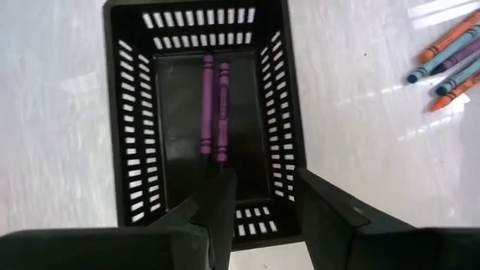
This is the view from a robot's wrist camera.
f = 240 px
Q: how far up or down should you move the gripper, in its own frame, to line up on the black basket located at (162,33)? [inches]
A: 2.6 inches up
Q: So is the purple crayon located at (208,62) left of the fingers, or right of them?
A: left
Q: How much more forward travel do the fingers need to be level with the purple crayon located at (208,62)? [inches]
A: 4.3 inches
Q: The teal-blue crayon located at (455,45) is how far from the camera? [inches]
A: 8.5 inches
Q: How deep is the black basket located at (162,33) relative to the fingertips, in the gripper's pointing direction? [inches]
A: 3.5 inches
